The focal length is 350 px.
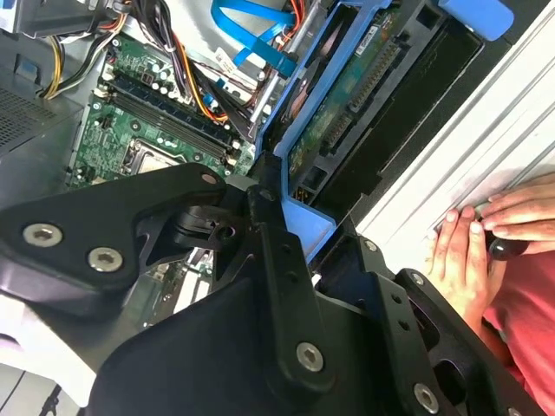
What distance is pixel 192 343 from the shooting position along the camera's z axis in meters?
0.066

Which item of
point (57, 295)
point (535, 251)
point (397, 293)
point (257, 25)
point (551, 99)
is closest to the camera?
point (57, 295)

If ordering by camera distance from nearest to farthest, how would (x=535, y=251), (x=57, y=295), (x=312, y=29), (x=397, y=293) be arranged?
1. (x=57, y=295)
2. (x=397, y=293)
3. (x=312, y=29)
4. (x=535, y=251)

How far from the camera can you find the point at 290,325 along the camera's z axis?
0.070m

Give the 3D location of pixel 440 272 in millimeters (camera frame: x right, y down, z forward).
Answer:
(223, 92, 466)

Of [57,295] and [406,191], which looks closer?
[57,295]

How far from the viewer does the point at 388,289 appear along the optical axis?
0.322ft

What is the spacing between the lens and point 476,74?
0.196m

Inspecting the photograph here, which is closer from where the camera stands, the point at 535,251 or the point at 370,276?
the point at 370,276

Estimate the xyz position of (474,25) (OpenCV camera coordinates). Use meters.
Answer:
(0.056, -0.051, 0.096)

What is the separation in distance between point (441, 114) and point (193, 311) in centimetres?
19.8

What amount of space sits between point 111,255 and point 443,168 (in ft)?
1.415

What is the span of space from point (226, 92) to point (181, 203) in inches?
9.60

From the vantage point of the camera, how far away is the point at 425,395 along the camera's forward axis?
0.071m

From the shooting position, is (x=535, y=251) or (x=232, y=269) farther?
(x=535, y=251)

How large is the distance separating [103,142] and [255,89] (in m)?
0.203

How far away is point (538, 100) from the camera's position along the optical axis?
376 millimetres

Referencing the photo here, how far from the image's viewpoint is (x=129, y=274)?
2.70 inches

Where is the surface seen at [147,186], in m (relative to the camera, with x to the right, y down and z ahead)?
(-0.035, -0.005, 0.094)

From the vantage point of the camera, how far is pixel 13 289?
63mm

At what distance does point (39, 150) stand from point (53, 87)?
0.069 meters

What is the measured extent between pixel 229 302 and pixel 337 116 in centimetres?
7.4

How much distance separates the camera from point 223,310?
7.5 centimetres
